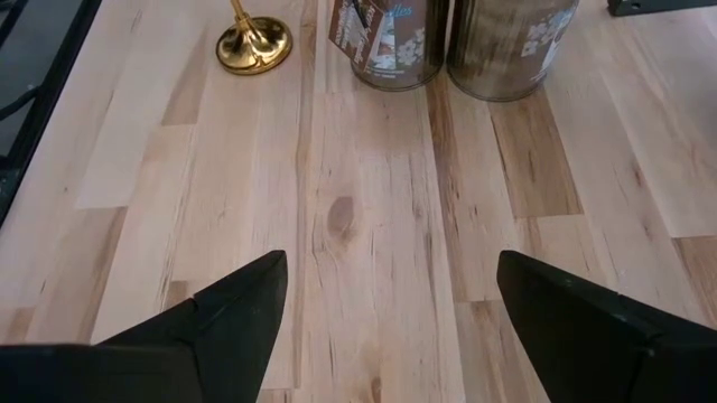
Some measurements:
> Tell me by how much the surface at (335, 171) is farther from the camera than the surface at (573, 377). [inches] Tell me briefly.
Just about 7.1 inches.
> quick check: the surface at (510, 87) or the surface at (521, 41) closer to cam? Tell me briefly.
The surface at (521, 41).
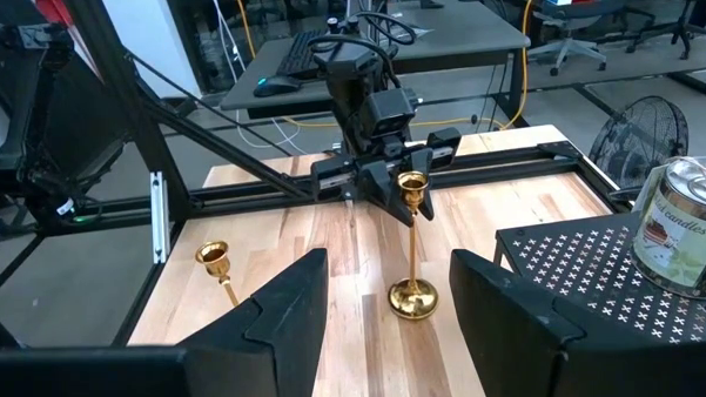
> Tell me by how much the surface at (45, 96) is farther from the camera than the surface at (496, 267). [inches] Tell me briefly.
Just about 23.5 inches.
> quick check: the surface at (684, 55) or the surface at (242, 196) closer to cam? Tell me briefly.
The surface at (242, 196).
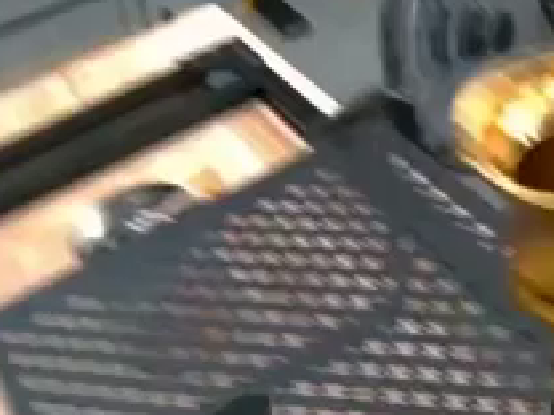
> Tell me by how much the surface at (478, 35) is farther from the camera than the surface at (41, 83). [inches] Tell me briefly.
Just about 34.2 inches.
> quick check: the surface at (203, 325) or the surface at (323, 179) closer to cam? Tell me briefly.
The surface at (203, 325).
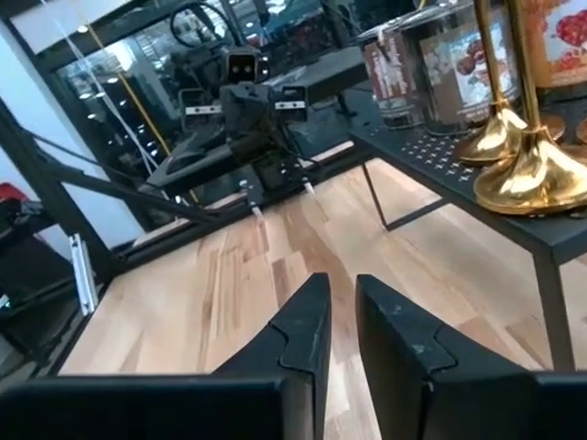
> Tell me by how much the surface at (98, 248) is farther from the camera than the surface at (202, 325). [inches] Tell me briefly.
Just about 10.7 inches.
> quick check: the surface at (301, 82) or the surface at (332, 251) closer to cam? Tell me briefly.
The surface at (332, 251).
